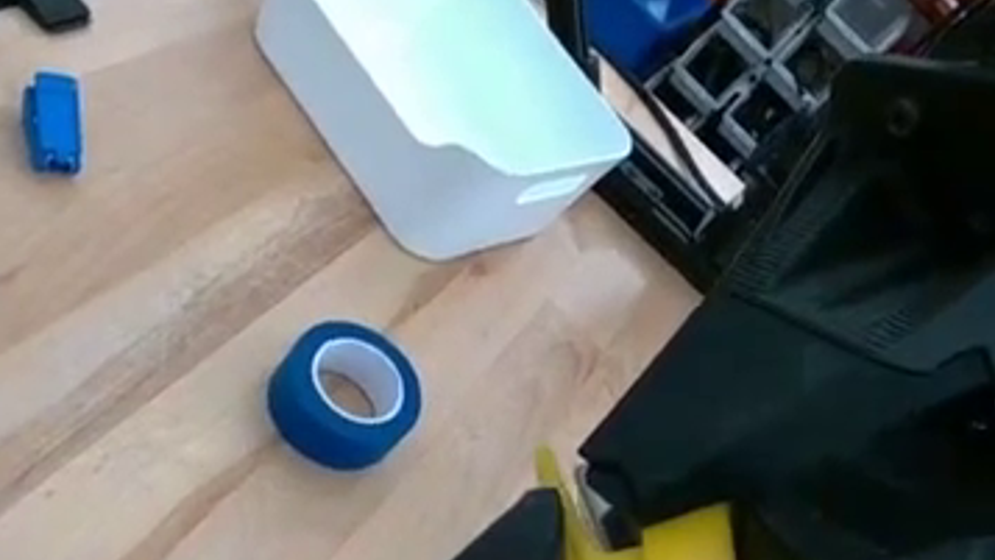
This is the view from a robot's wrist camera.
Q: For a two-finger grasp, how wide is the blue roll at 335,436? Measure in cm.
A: 6.0 cm
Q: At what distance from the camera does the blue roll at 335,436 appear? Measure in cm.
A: 36.8 cm
